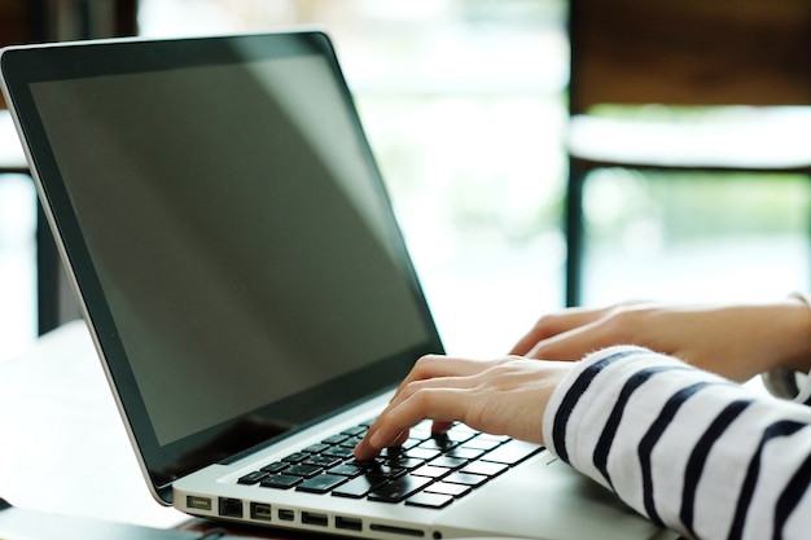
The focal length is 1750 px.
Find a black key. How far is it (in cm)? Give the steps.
Position in the image: (398, 488)
Edges: (368, 497), (430, 479)
Size in the image = √((430 − 368)² + (497 − 479)²) = 65 px
Actual size ≈ 2.9 cm
Depth = focal length × actual size / size in the image = 1750 × 2.9 / 65 = 78.1 cm
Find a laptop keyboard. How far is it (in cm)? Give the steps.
Position in the image: (397, 468)
Edges: (239, 481), (539, 450)
Size in the image = √((539 − 239)² + (481 − 450)²) = 302 px
Actual size ≈ 14.2 cm
Depth = focal length × actual size / size in the image = 1750 × 14.2 / 302 = 82.3 cm
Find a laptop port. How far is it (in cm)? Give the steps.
Position in the image: (397, 530)
Edges: (369, 526), (424, 534)
Size in the image = √((424 − 369)² + (534 − 526)²) = 56 px
Actual size ≈ 2.4 cm
Depth = focal length × actual size / size in the image = 1750 × 2.4 / 56 = 75.0 cm
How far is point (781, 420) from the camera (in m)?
0.726
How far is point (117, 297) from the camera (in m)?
0.833
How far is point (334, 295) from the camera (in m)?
0.973
